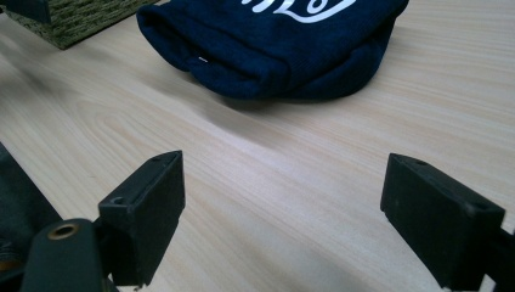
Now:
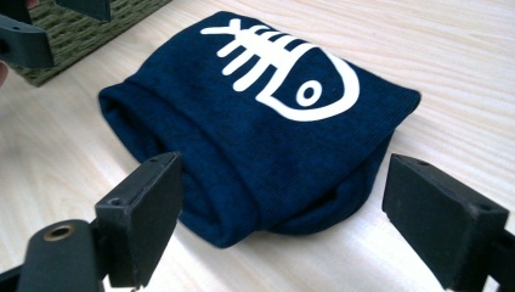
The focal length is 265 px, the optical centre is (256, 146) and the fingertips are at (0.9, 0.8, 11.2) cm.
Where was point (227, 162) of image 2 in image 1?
[253, 48]
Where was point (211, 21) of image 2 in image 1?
out of view
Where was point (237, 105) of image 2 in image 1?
[257, 18]
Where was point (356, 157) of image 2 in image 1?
[364, 28]
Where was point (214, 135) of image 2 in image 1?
[240, 34]
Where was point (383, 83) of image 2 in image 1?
out of view
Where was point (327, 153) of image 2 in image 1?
[339, 29]
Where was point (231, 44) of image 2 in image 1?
out of view
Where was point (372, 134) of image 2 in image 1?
[375, 11]
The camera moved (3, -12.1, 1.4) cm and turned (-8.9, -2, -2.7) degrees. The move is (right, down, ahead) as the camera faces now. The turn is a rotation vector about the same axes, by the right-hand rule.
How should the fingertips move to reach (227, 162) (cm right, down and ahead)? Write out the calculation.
Match in image 1: (253, 48)
Lens distortion: small
Corrected for the turn = (253, 48) rotated by (8.9, 2, 2.7) degrees = (268, -2)
Shift in y = -2 - 162 = -164 px
Pixels from centre = -2 - 146 = -148 px
Depth = (focal length * move down - pixels from centre * move ahead) / shift = (265 * (-12.1) - (-148) * 1.4) / (-164) = (-3206.5 - (-207.2)) / (-164) = -2999.3 / (-164) = 18.3 cm
Right of the camera = (x - centre x) * depth / focal length = (227 - 256) * 18.3 / 265 = -2.0 cm
Down from the camera = (y - centre y) * depth / focal length = (162 - 146) * 18.3 / 265 = 1.1 cm
Offset = (right, down, depth) - fingertips = (-2.0, 1.1, 18.3) - (0.9, 0.8, 11.2) = (-2.9, 0.3, 7.1) cm
Between the fingers? no
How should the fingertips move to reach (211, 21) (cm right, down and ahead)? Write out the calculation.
Match in image 1: out of view, so can't triangulate
Depth by eye: about 24.8 cm
Right of the camera = (x - centre x) * depth / focal length = (211 - 256) * 24.8 / 265 = -4.2 cm
Down from the camera = (y - centre y) * depth / focal length = (21 - 146) * 24.8 / 265 = -11.7 cm
Offset = (right, down, depth) - fingertips = (-4.2, -11.7, 24.8) - (0.9, 0.8, 11.2) = (-5.1, -12.5, 13.6) cm
Between the fingers? no
